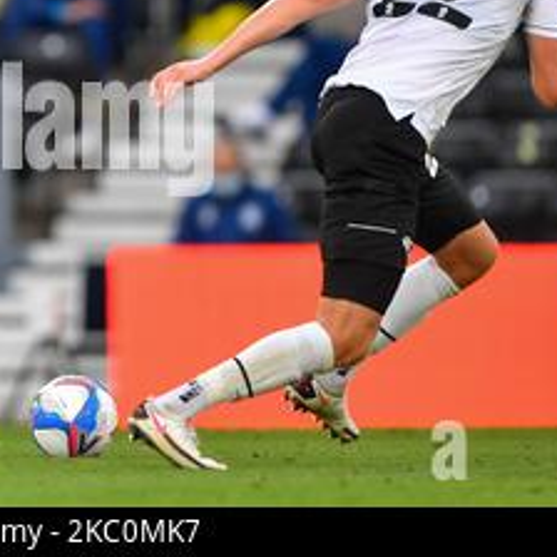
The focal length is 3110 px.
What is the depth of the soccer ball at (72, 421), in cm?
1091.4
